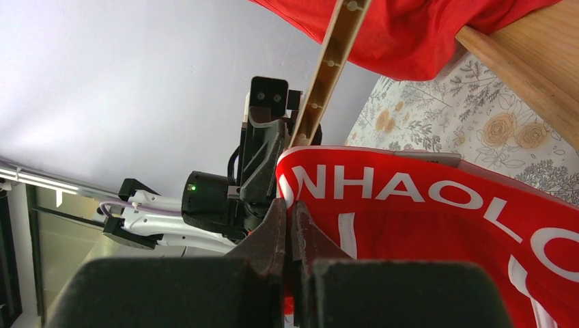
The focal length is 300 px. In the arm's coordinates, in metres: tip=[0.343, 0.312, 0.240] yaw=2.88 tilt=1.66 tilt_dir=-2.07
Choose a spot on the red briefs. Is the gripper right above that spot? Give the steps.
Red briefs: at (437, 226)
Going straight down, the gripper lands at: (351, 220)
Offset right in the picture ≈ 0.012 m
Offset up in the picture ≈ 0.001 m
Picture right, in the arm's axes = (cos(yaw), sin(yaw)) = (cos(2.88), sin(2.88)) = (-0.966, 0.259)
Picture up, in the arm's axes = (-sin(yaw), cos(yaw)) = (-0.259, -0.966)
Move = offset right × picture right + offset up × picture up = 0.012 × (-0.966, 0.259) + 0.001 × (-0.259, -0.966) = (-0.012, 0.002) m
Target = tip + move = (0.343, 0.312) + (-0.012, 0.002) = (0.331, 0.314) m
Length of the move = √((-0.012)² + 0.002²) = 0.012 m
Lined up (within 0.02 m)? 0.012 < 0.02, so yes
